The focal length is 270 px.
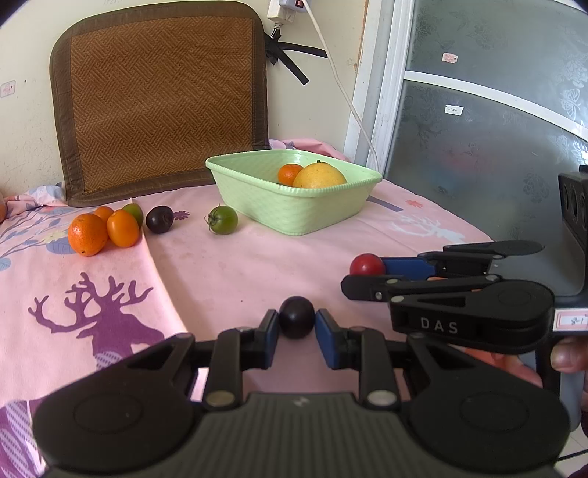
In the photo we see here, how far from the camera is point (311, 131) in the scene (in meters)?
0.602

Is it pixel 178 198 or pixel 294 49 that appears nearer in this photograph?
pixel 178 198

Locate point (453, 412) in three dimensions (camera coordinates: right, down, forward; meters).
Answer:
(0.036, 0.037, 0.049)

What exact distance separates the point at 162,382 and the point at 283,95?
582mm

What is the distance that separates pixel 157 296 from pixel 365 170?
0.295 meters

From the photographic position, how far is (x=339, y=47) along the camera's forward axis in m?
0.514

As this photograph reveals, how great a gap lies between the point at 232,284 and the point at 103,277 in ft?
0.363

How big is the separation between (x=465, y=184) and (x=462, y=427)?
0.558m

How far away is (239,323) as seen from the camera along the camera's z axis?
16.8 centimetres

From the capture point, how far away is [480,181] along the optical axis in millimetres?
446

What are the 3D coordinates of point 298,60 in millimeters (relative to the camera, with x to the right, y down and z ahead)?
(-4, -413, 485)

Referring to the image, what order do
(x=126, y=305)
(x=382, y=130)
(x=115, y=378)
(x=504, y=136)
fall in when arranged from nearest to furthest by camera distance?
1. (x=115, y=378)
2. (x=126, y=305)
3. (x=504, y=136)
4. (x=382, y=130)

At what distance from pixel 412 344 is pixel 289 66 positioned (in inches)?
22.81

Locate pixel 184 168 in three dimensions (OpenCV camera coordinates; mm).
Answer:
(-199, -145, 425)

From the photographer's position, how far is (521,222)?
0.392 m

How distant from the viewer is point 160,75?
338 mm

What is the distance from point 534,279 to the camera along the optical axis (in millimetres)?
115

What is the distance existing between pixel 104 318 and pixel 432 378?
18.8cm

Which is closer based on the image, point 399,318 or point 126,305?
point 399,318

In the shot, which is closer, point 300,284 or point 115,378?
point 115,378

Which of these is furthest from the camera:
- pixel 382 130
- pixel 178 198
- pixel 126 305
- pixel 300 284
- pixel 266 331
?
pixel 382 130

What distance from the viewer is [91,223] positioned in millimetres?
187

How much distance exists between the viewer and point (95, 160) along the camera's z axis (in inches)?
13.54
